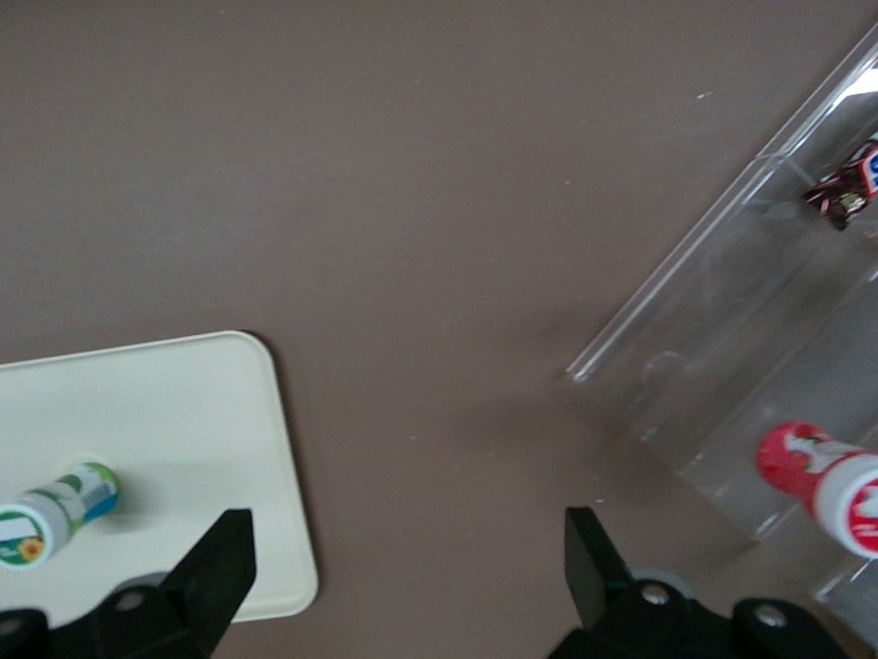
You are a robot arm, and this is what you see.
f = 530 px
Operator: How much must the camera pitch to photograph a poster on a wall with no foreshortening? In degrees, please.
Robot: 81
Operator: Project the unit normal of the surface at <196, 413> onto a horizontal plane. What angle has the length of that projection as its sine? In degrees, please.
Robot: 0
